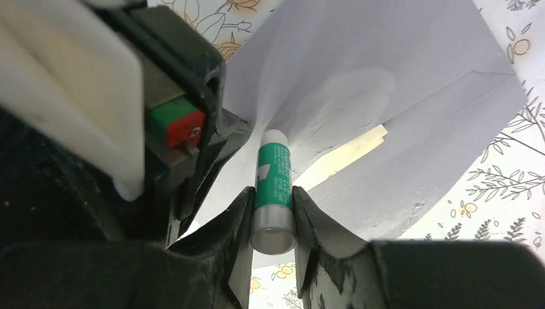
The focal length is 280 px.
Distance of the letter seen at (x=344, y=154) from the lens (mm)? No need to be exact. 180
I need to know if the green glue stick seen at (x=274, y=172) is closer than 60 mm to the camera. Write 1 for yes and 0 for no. 0
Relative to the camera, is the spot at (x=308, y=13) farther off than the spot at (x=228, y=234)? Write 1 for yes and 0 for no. 1
